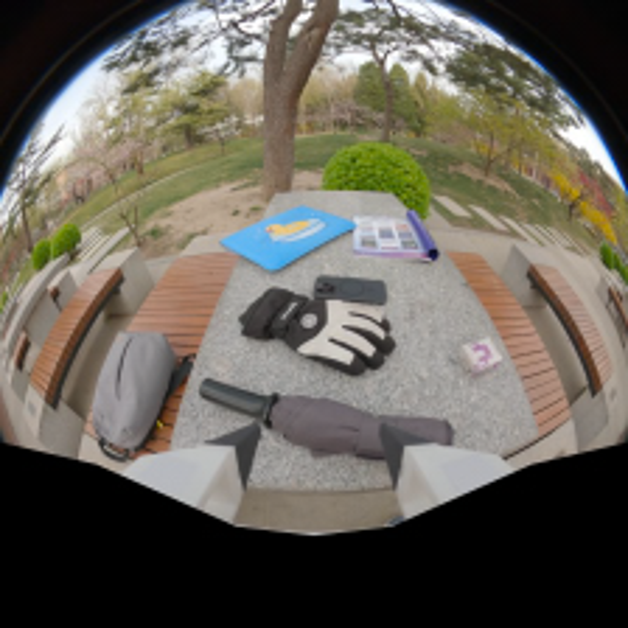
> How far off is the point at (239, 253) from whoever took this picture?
61.8 centimetres
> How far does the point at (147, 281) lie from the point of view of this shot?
174.7 centimetres
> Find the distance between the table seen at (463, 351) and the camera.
35.2 centimetres
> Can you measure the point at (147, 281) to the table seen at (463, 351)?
222.2 centimetres
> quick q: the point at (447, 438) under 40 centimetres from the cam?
yes
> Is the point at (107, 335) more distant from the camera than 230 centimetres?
no
